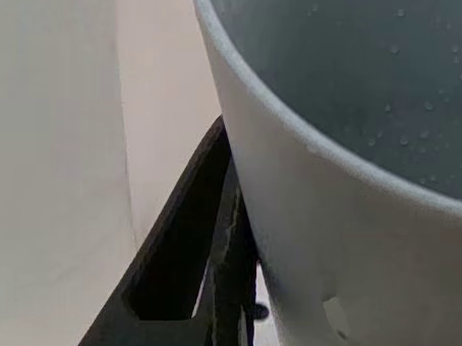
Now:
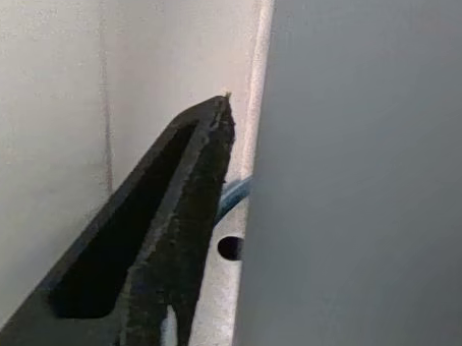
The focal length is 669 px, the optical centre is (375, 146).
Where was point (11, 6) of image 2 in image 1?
[70, 107]
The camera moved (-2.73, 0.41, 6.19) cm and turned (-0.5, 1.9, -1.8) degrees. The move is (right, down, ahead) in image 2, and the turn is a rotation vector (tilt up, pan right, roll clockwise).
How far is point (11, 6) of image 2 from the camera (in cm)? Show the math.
In image 1: (70, 107)
Lens distortion: small
Without the rotation = (70, 107) rotated by (0.5, -1.9, 1.8) degrees = (44, 90)
Parallax in y = 90 - 6 = 84 px
Pixels from centre = 90 - 146 = -56 px
Depth = (focal length * move down - pixels from centre * move ahead) / parallax = (669 * 0.41 - (-56) * 6.19) / 84 = (274.29 - (-346.64)) / 84 = 620.93 / 84 = 7.4 cm
